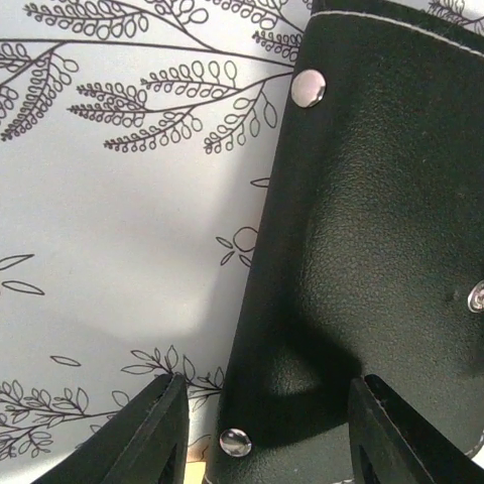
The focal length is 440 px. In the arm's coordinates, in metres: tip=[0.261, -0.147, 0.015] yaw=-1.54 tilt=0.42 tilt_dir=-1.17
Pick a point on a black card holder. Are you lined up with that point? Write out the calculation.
Black card holder: at (431, 160)
Going straight down, the gripper lands at: (270, 398)
Gap right in the picture ≈ 0.031 m
Gap up in the picture ≈ 0.051 m
Picture right, in the arm's axes = (cos(yaw), sin(yaw)) = (cos(-1.54), sin(-1.54)) = (0.031, -1.000)
Picture up, in the arm's axes = (-sin(yaw), cos(yaw)) = (1.000, 0.031)
Move = gap right · picture right + gap up · picture up = 0.031 · (0.031, -1.000) + 0.051 · (1.000, 0.031) = (0.052, -0.029) m
Goal = tip + move = (0.261, -0.147) + (0.052, -0.029) = (0.313, -0.176) m
Length of the move = √(0.052² + (-0.029)²) = 0.060 m
Lined up (within 0.02 m)? 0.060 ≥ 0.02, so no
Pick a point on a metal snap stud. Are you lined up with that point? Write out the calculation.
Metal snap stud: at (309, 81)
Going straight down, the gripper lands at: (270, 398)
Gap right in the picture ≈ 0.007 m
Gap up in the picture ≈ 0.066 m
Picture right, in the arm's axes = (cos(yaw), sin(yaw)) = (cos(-1.54), sin(-1.54)) = (0.031, -1.000)
Picture up, in the arm's axes = (-sin(yaw), cos(yaw)) = (1.000, 0.031)
Move = gap right · picture right + gap up · picture up = 0.007 · (0.031, -1.000) + 0.066 · (1.000, 0.031) = (0.066, -0.005) m
Goal = tip + move = (0.261, -0.147) + (0.066, -0.005) = (0.327, -0.152) m
Length of the move = √(0.066² + (-0.005)²) = 0.066 m
Lined up (within 0.02 m)? 0.066 ≥ 0.02, so no
